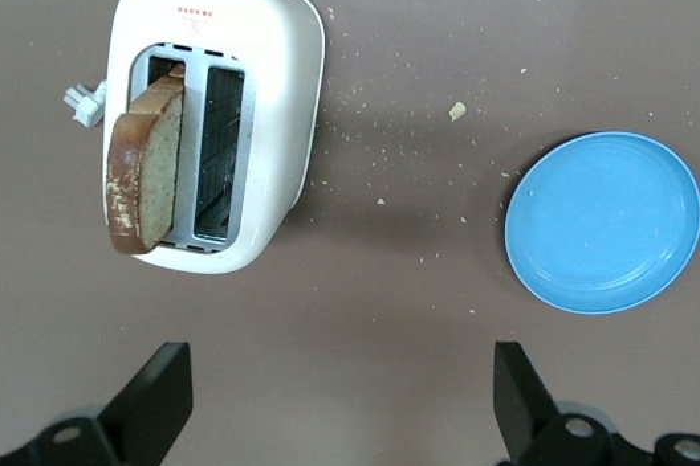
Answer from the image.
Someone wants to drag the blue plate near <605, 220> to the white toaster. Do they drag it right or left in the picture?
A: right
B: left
B
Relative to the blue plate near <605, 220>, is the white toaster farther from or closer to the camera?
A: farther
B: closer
B
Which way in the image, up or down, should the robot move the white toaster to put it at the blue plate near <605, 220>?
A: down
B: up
A
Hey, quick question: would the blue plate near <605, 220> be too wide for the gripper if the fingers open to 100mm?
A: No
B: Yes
B
